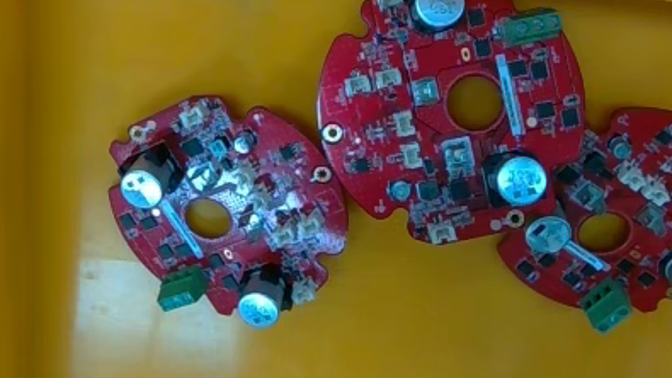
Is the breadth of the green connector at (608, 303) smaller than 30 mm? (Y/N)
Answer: Y
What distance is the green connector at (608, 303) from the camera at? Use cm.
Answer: Close to 25.9 cm.
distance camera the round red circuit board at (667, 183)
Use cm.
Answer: The camera is 24.0 cm from the round red circuit board at (667, 183).
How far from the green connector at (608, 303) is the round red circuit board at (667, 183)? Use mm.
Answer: Close to 54 mm.
